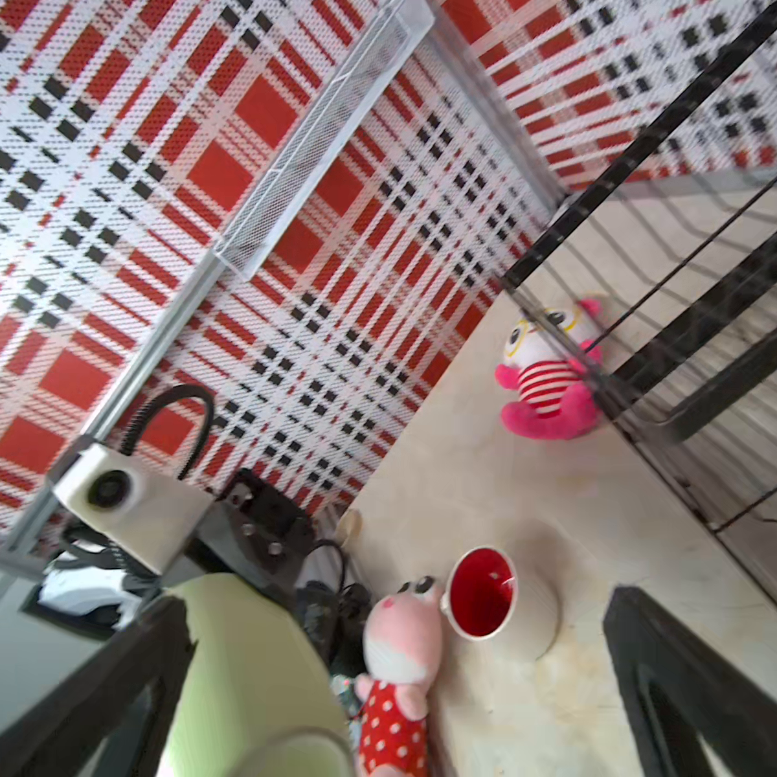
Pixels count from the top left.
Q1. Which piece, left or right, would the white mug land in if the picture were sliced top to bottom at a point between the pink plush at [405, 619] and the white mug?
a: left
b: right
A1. b

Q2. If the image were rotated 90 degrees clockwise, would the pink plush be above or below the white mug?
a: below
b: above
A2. b

